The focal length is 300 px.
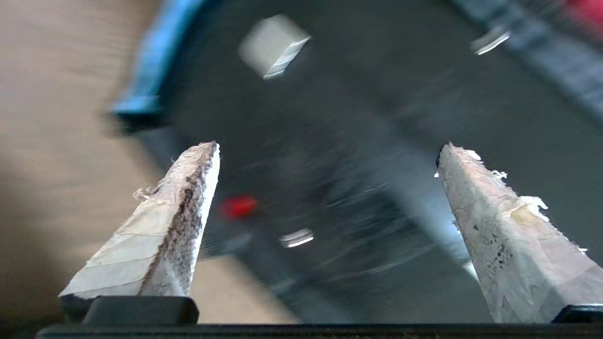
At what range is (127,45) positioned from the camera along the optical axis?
1.174ft

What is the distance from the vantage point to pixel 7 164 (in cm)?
41.8

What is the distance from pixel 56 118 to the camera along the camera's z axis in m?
0.391

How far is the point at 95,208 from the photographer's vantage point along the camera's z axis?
0.390 m

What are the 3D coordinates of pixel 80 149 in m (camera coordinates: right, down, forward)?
(-0.287, -0.029, 0.387)

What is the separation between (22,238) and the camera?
0.425 meters

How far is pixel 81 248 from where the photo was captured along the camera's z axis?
40.2 cm

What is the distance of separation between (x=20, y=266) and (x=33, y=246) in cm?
4.3

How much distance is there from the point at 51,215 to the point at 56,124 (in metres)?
0.125

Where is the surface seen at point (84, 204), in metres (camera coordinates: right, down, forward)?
(-0.287, 0.043, 0.394)

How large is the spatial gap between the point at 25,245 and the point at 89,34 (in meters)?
0.308

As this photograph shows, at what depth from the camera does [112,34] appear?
0.362 m

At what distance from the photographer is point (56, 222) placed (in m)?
0.407

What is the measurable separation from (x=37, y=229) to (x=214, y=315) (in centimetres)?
28.5

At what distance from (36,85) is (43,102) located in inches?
0.91

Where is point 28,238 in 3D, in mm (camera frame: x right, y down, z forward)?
(-386, 95, 423)

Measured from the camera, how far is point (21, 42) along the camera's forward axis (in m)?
0.393
